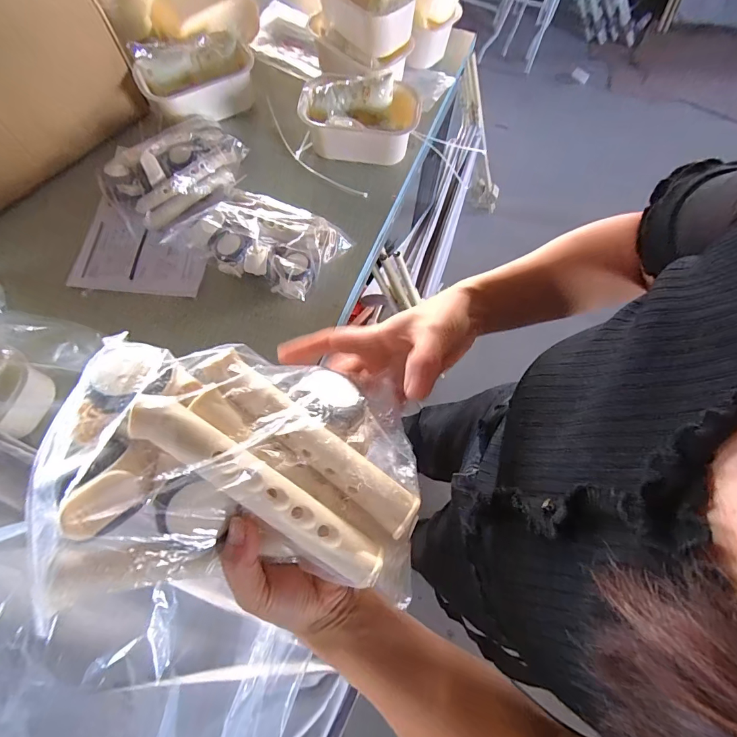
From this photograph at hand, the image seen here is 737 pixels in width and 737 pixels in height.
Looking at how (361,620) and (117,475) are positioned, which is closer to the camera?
(117,475)

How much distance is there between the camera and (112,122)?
74.3cm

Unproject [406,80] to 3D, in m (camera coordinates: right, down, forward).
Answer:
(0.077, -0.586, 0.810)

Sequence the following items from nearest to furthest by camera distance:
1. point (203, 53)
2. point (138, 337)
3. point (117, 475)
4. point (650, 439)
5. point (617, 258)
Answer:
point (650, 439) → point (117, 475) → point (617, 258) → point (138, 337) → point (203, 53)

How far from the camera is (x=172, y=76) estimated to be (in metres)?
0.726

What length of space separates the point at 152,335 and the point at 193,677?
448 millimetres

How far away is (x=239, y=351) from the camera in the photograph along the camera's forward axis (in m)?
0.280

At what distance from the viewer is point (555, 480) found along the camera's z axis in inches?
9.38

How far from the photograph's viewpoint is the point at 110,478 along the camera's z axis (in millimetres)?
220

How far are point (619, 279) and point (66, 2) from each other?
83.4 centimetres

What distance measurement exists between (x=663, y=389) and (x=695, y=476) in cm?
4.7

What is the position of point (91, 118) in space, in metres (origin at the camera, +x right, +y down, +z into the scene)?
(-0.491, -0.443, 0.707)

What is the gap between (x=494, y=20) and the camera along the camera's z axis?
214.3cm

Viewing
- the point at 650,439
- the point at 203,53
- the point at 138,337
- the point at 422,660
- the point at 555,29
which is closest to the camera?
the point at 650,439

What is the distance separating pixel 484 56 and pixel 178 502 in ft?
8.976

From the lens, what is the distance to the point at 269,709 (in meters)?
0.333

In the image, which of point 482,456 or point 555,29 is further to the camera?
point 555,29

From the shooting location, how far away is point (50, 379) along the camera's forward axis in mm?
566

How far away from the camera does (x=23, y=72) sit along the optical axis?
0.594 meters

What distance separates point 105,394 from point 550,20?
286.9cm

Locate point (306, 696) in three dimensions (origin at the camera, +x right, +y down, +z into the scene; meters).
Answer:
(-0.052, 0.279, 0.339)

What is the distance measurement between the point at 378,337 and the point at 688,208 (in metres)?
0.232

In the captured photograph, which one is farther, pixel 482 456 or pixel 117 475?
pixel 482 456
